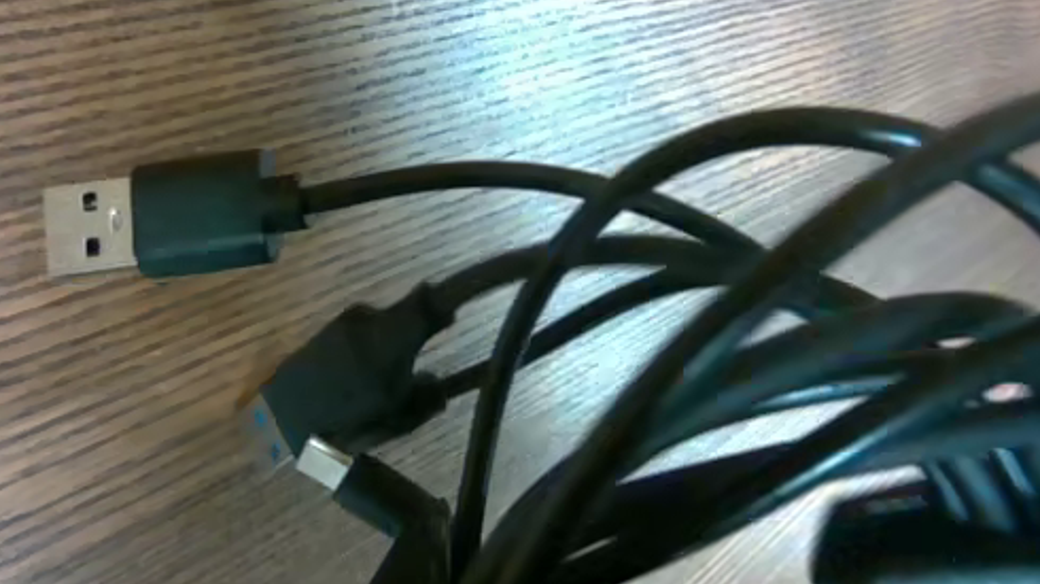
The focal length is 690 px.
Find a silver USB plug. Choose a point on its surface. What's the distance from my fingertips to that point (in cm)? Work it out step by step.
Where the fingertips would meet: pixel (473, 536), depth ≈ 9.5 cm
Silver USB plug: pixel (90, 247), depth ≈ 9.8 cm
Forward = object depth - fingertip depth = 9.8 - 9.5 = 0.3 cm
Right of the fingertips ≈ -5.5 cm
Down from the fingertips ≈ -4.0 cm
Total distance = √(forward² + right² + down²) = √(0.3² + (-5.5)² + (-4.0)²) = 6.8 cm
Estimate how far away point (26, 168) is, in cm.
9.1
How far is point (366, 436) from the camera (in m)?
0.126
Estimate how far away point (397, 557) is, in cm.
7.5
